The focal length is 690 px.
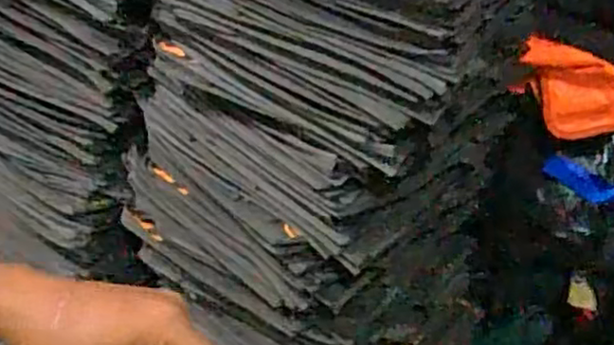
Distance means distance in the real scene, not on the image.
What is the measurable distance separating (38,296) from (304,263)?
0.308m

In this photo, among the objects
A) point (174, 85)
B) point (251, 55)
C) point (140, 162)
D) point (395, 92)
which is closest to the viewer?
point (395, 92)

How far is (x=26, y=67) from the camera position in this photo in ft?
2.681

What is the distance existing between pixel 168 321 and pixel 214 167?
0.337 meters

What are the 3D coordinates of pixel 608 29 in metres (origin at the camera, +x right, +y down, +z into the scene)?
(0.347, -0.164, 0.807)

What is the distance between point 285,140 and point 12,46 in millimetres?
399

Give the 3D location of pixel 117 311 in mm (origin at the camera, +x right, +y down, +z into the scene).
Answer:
(-101, 74, 369)

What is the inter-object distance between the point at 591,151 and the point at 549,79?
15.7 centimetres

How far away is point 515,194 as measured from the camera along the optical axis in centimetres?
93.7

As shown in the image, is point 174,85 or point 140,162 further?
point 140,162

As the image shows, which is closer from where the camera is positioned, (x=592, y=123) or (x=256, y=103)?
(x=256, y=103)

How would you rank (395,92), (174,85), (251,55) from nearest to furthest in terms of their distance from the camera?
(395,92) → (251,55) → (174,85)

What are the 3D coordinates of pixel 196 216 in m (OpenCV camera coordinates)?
(-0.120, 0.048, 0.749)

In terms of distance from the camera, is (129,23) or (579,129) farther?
(579,129)

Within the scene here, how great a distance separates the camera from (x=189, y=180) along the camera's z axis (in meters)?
0.732

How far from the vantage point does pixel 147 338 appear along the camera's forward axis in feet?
1.192

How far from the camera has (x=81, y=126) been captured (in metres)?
0.805

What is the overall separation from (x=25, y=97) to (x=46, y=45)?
0.089 metres

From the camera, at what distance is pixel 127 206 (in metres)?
0.815

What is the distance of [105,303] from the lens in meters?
0.373

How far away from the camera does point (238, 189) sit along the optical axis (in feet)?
2.222

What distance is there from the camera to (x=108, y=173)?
0.812 meters

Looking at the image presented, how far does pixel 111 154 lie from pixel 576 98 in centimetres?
54.0
